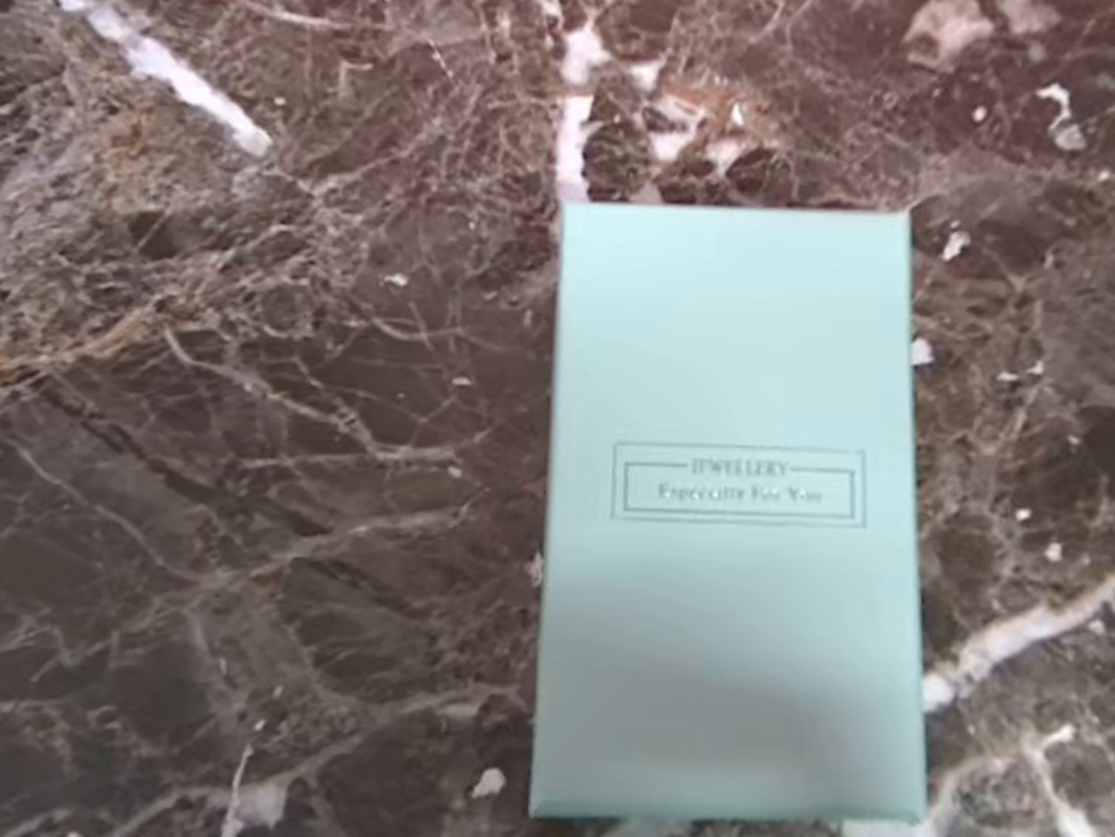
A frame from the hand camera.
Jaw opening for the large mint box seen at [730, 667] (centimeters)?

Around 5 centimeters

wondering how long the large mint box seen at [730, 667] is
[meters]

Around 0.08 meters

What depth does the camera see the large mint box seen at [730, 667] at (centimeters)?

Around 13 centimeters

